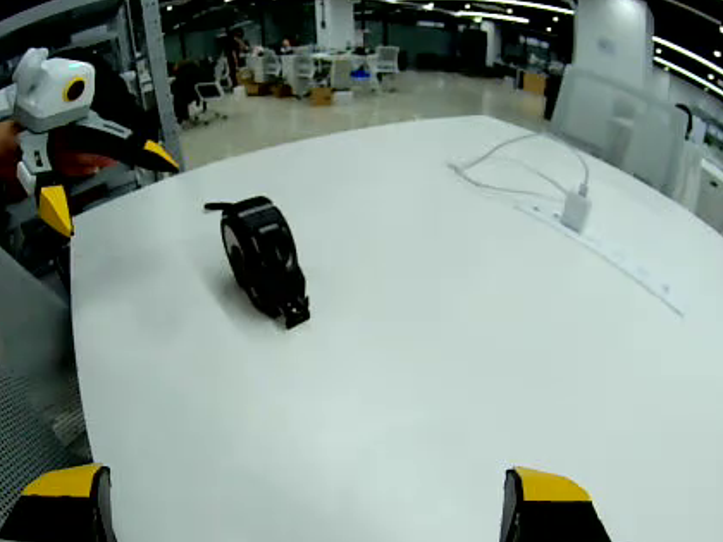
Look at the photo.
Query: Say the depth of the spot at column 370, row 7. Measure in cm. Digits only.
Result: 454.3
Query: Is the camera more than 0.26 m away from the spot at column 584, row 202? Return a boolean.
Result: True
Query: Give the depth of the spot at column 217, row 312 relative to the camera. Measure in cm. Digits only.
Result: 30.0
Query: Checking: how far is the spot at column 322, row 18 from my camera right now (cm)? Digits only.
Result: 427.9
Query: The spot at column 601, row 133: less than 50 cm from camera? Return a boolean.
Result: False
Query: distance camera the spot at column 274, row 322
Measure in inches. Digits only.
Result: 11.6
